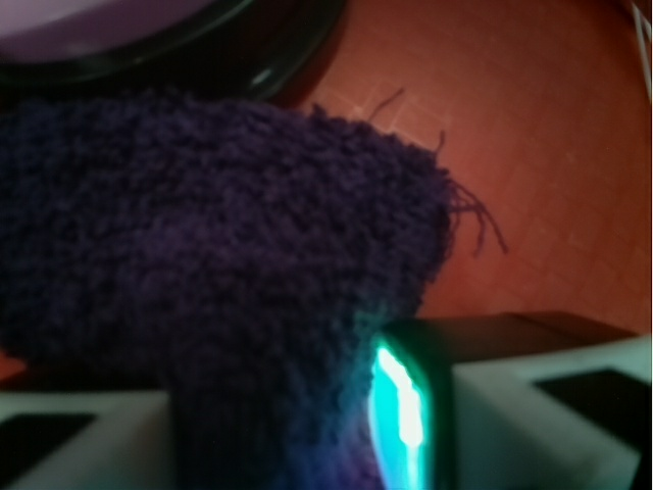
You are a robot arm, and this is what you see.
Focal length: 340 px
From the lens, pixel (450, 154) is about 68 mm away.
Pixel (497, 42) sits 69 mm from the camera.
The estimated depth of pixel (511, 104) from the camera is 69 mm.
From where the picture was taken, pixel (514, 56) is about 69 mm away.
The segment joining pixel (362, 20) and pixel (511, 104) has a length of 36 mm.
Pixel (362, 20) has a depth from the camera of 68 mm.
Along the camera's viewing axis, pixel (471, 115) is 68 mm out.
